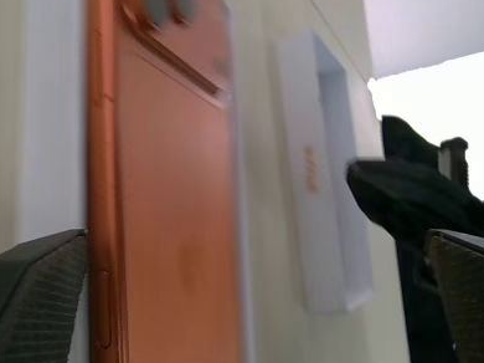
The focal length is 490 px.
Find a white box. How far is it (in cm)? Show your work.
Pixel: (330, 225)
Opposite edges: (307, 33), (342, 311)
Size in pixels = sqrt((342 - 307)^2 + (311 - 33)^2) = 280 px
Physical size: about 18.4 cm
Distance from the camera = focal length * physical size / size in pixels = 490 * 18.4 / 280 = 32.2 cm
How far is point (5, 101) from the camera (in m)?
0.119
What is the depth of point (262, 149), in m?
0.290
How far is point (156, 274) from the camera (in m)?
0.125
